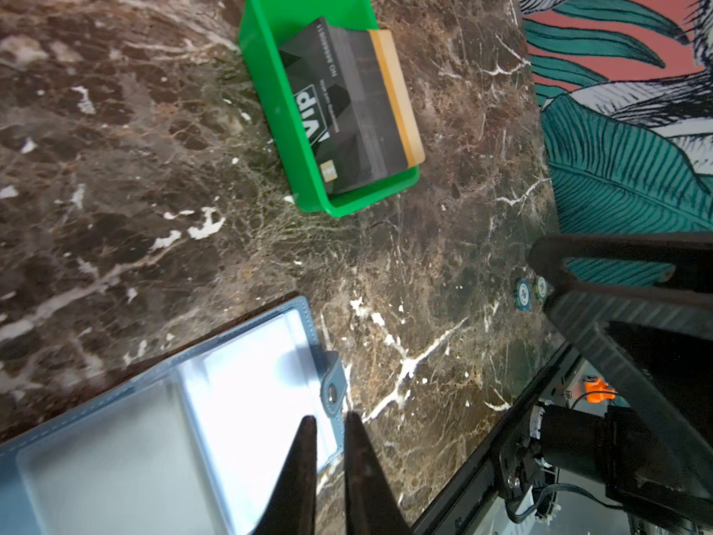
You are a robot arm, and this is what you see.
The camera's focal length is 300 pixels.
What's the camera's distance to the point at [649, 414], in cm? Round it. That's 11 cm.
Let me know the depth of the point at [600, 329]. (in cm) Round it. It's about 11 cm away.
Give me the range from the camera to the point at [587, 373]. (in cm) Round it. About 53 cm.
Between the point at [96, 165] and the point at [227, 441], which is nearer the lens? Going with the point at [96, 165].
